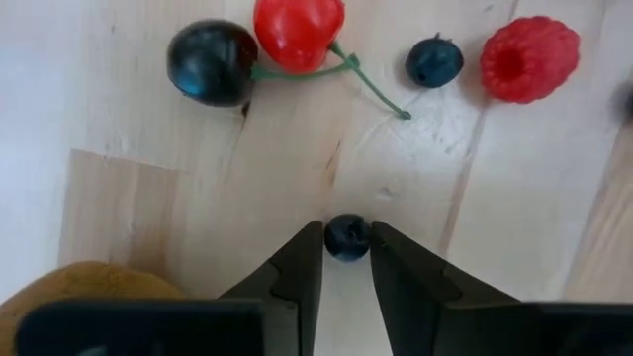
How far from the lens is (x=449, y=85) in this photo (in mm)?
101

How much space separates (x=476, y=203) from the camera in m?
0.107

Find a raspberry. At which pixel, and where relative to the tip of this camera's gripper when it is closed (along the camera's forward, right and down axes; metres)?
[529, 58], offset (-0.026, 0.045, -0.050)

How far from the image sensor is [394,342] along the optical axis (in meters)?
0.085

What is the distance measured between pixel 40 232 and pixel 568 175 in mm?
179

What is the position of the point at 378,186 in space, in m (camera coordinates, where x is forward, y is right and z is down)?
(0.106, 0.020, 0.002)

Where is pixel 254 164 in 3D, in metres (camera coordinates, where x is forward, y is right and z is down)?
(0.106, -0.020, -0.005)

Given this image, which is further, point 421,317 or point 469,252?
point 469,252

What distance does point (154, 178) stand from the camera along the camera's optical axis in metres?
0.107

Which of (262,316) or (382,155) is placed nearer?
(262,316)

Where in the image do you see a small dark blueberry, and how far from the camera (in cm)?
(345, 235), 10.3 cm

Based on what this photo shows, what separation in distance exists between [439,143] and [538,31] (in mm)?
39

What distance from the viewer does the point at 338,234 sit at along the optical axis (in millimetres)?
104

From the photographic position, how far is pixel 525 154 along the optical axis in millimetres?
104

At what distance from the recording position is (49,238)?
11.0 cm

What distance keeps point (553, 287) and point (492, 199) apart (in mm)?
39

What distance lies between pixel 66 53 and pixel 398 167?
4.43 inches

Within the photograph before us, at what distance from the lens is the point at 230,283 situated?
112 millimetres

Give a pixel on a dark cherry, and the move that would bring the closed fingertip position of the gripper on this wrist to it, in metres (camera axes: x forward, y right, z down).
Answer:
[211,62], offset (-0.025, -0.038, -0.049)

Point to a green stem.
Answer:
[368, 81]

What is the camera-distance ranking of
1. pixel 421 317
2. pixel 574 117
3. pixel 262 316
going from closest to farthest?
pixel 262 316, pixel 421 317, pixel 574 117
